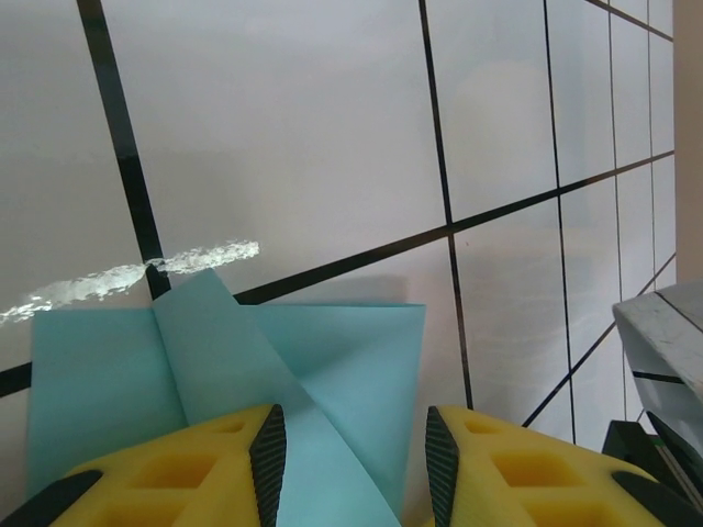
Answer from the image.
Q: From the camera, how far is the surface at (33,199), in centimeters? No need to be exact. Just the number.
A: 7
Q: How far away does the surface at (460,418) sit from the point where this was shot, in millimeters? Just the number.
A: 81
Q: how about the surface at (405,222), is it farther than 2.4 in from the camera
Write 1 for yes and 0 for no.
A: 1
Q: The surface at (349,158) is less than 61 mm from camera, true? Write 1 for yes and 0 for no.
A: 0
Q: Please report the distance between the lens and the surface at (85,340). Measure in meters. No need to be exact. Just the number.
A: 0.07
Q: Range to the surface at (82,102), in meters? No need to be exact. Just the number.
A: 0.07
